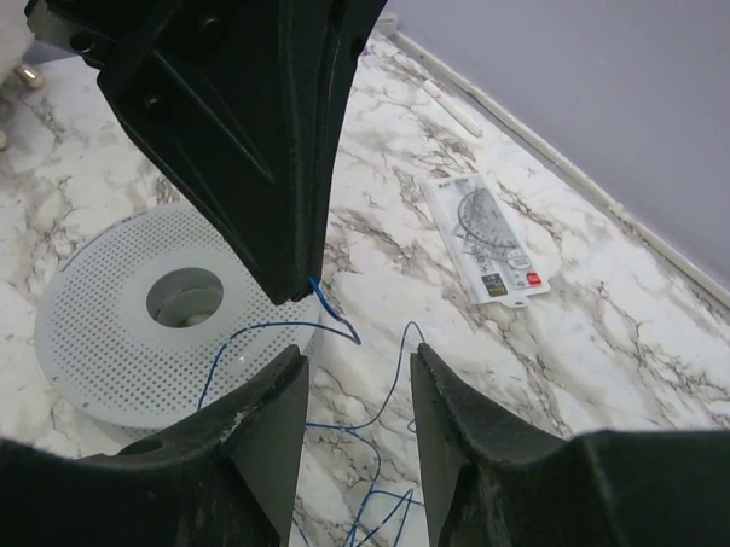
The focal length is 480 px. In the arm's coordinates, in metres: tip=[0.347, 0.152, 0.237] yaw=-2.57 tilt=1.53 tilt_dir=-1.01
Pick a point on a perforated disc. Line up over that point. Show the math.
Perforated disc: pixel (137, 314)
Going straight down, the gripper lands at: (337, 518)
Offset right in the image ≈ -0.148 m
Offset up in the image ≈ 0.116 m
Image right, in the arm's axes = (cos(yaw), sin(yaw)) = (cos(-2.57), sin(-2.57)) = (-0.841, -0.541)
Image up, in the arm's axes = (-sin(yaw), cos(yaw)) = (0.541, -0.841)
Move = offset right * image right + offset up * image up = -0.148 * (-0.841, -0.541) + 0.116 * (0.541, -0.841) = (0.187, -0.017) m
New position = tip + move = (0.347, 0.152) + (0.187, -0.017) = (0.534, 0.135) m
Length of the move = sqrt(0.187^2 + (-0.017)^2) = 0.188 m
Lined up to begin with (within 0.02 m)? 0.188 >= 0.02, so no
